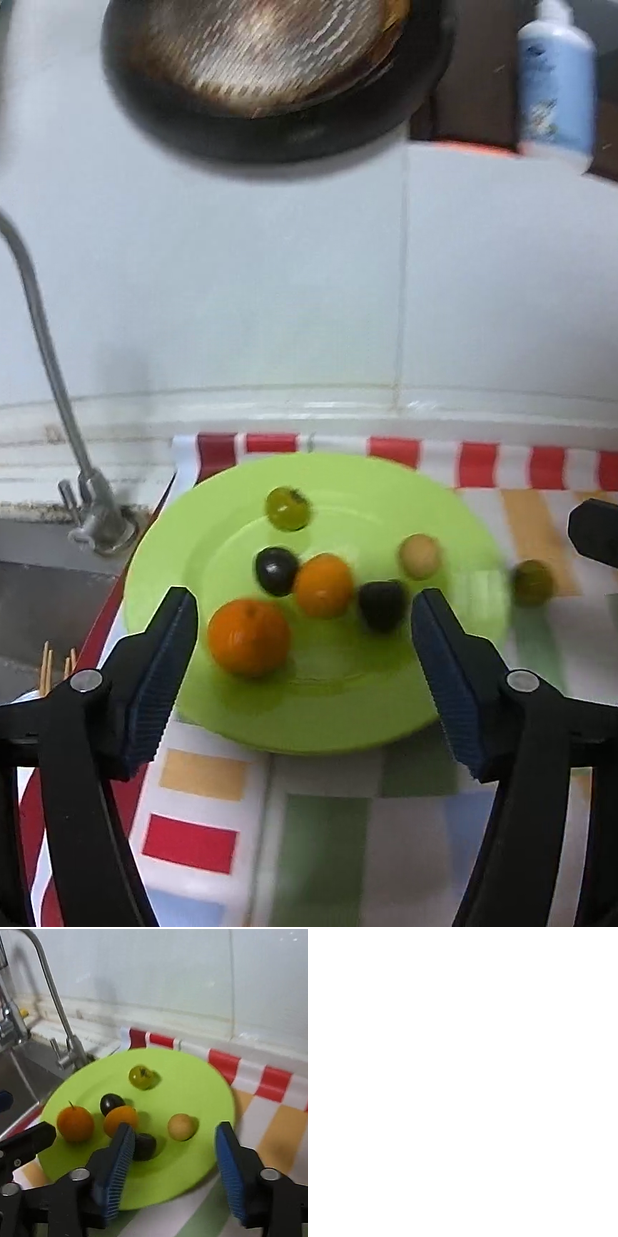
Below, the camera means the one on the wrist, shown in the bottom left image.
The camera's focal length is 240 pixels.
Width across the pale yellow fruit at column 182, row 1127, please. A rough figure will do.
0.03 meters
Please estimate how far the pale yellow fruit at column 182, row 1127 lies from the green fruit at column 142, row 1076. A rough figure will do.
0.09 meters
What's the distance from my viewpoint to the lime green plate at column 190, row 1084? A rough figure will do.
0.28 meters
